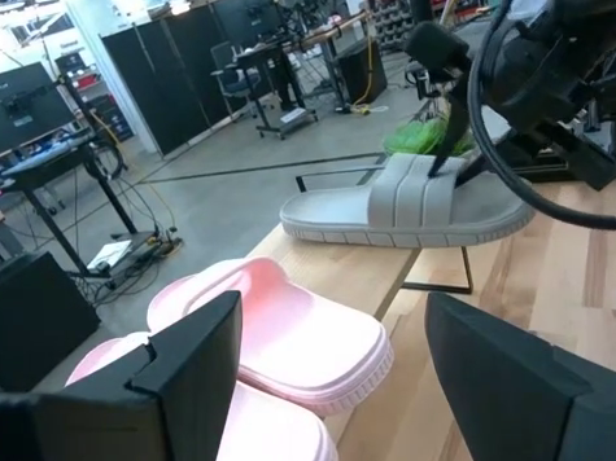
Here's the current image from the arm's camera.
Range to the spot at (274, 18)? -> 167.9 inches.
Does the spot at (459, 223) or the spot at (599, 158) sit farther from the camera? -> The spot at (459, 223).
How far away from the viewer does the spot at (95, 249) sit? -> 127.9 inches.
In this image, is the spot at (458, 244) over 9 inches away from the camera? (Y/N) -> Y.
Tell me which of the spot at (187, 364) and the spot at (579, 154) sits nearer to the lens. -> The spot at (187, 364).
